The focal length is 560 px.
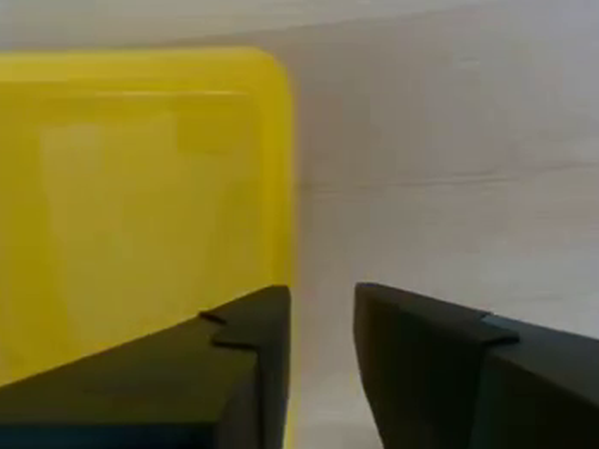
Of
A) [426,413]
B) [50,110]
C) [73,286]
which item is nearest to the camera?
[426,413]

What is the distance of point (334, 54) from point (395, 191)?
50 millimetres

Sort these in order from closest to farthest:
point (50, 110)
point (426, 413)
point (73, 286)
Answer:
point (426, 413) → point (50, 110) → point (73, 286)

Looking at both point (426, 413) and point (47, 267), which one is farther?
point (47, 267)

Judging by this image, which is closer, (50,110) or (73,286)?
(50,110)

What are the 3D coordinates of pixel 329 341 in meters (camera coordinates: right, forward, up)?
(0.011, 0.219, -0.046)

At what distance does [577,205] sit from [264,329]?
0.466 ft

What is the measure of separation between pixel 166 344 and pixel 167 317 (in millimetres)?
127

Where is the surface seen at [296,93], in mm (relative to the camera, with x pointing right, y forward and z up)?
(-1, 181, 43)

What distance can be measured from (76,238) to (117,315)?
0.032 meters

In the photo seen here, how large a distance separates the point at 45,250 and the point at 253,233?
72 mm

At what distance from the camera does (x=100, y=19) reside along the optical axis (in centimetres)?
17.3

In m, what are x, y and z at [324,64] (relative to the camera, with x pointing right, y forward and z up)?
(0.008, 0.176, 0.051)

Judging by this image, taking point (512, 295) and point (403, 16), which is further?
point (512, 295)

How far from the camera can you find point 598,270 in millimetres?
195

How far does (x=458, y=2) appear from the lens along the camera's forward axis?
164mm

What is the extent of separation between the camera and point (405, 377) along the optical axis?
0.285 ft

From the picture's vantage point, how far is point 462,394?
6.8 cm

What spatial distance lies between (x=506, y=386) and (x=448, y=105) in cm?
12.5

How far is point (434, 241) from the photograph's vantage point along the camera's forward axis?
198 mm

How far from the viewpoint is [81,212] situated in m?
0.179

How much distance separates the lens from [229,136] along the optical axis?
16.9cm

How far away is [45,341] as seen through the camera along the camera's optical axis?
19.7 cm
